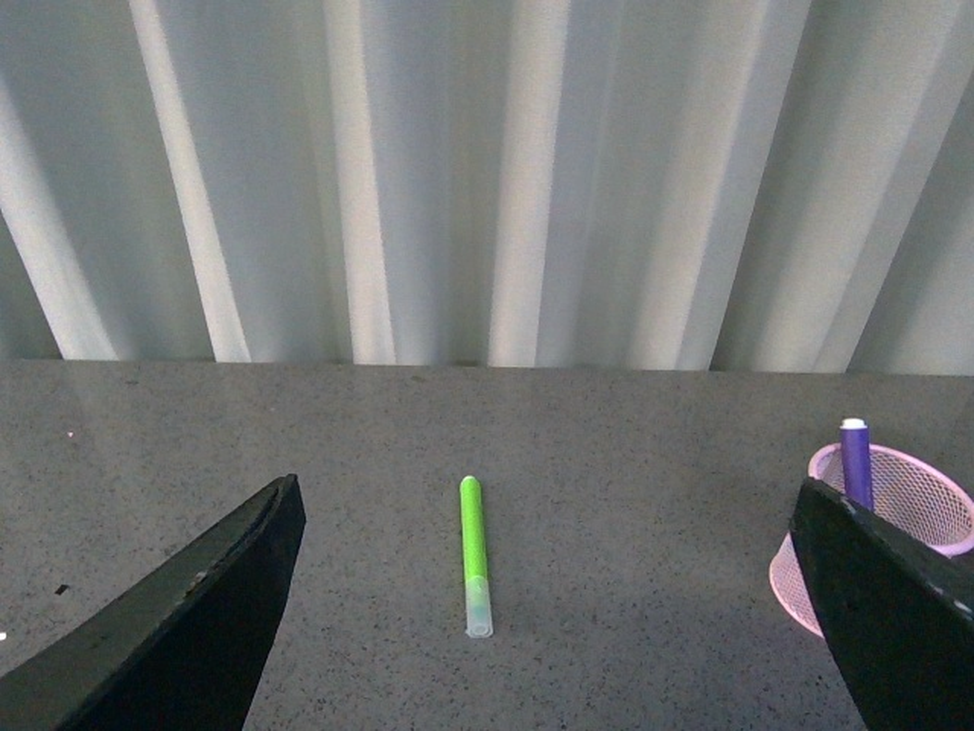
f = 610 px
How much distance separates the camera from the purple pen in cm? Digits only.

38.5

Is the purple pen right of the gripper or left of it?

right

